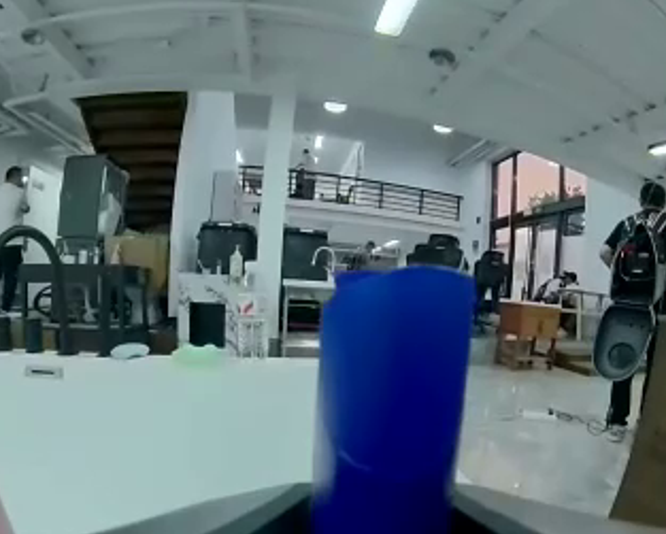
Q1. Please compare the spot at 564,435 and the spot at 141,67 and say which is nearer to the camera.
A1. the spot at 564,435

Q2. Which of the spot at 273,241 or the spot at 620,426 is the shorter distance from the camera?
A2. the spot at 620,426

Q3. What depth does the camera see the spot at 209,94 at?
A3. about 3.40 m

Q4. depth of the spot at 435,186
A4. about 5.76 m

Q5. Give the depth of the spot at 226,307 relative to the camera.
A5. about 2.36 m

